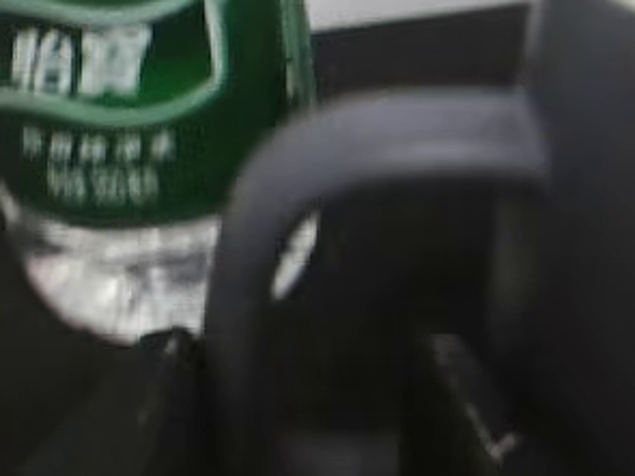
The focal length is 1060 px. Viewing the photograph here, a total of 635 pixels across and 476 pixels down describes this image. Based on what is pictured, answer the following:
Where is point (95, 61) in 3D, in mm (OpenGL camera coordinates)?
(-33, 26, -154)

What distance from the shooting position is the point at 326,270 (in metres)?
0.199

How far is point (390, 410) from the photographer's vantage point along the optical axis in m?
0.167

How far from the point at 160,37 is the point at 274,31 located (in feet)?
0.068

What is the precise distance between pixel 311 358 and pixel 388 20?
0.153m

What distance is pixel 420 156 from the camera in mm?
100

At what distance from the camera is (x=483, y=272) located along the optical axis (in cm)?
19.5

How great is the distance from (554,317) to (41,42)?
8.8 centimetres

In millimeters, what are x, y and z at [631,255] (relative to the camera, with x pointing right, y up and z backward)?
(27, -1, -92)

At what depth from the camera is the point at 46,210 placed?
0.173 metres

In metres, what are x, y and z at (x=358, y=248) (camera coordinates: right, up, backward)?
(0.008, -0.002, -0.204)

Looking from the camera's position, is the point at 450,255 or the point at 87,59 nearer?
the point at 87,59

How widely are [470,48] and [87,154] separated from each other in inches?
5.75

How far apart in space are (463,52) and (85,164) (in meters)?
0.144

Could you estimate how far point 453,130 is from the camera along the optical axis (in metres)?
0.101

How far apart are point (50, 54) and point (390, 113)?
0.071m

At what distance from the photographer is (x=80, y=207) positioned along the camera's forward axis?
6.66 inches

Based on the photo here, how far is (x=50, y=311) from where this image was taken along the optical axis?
193mm

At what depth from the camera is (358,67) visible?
10.87 inches
